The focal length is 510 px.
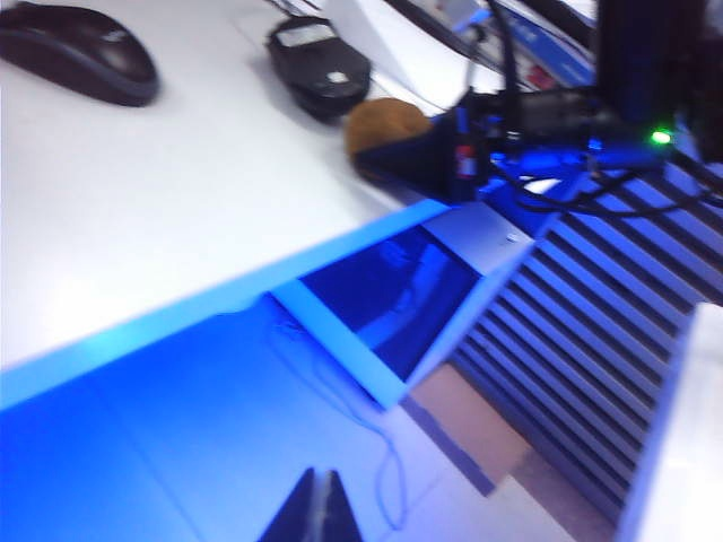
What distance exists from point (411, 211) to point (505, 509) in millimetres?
962

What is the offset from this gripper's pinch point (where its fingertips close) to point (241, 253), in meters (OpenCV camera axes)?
(-0.061, -0.048, 0.183)

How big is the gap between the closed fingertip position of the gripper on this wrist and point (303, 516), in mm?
13

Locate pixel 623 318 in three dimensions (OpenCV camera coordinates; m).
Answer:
(0.506, 0.094, 1.036)

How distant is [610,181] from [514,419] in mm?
1017

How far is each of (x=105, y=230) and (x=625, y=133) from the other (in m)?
0.308

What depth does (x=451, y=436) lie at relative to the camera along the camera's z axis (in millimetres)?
1180

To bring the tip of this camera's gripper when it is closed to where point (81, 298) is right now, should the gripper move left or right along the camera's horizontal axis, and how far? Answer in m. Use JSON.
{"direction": "left", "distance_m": 0.116}

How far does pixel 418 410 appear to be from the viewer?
1.200 m

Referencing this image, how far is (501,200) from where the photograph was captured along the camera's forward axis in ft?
3.422

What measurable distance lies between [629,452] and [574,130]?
40.29 inches

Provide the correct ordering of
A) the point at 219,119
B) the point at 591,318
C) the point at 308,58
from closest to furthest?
the point at 219,119
the point at 308,58
the point at 591,318

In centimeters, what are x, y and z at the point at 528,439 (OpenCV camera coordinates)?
(38.7, 41.3, 127.0)

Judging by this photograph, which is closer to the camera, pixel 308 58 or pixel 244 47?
pixel 308 58

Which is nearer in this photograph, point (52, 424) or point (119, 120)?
point (119, 120)

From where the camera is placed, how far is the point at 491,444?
1.206 m

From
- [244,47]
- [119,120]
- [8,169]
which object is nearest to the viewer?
[8,169]

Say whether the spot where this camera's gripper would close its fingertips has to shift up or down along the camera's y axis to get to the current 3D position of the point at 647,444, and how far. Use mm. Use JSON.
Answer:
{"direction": "down", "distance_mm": 65}

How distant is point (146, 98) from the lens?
33.5cm

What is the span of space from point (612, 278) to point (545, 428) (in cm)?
43.0

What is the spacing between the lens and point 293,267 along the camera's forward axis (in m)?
0.299

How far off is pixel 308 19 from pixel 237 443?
32.34 inches

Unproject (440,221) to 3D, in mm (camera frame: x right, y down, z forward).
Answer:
(128, -94, 953)

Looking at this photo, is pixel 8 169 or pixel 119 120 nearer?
pixel 8 169

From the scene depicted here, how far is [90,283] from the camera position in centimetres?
22.9

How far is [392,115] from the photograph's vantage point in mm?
361

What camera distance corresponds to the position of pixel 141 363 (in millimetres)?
1058
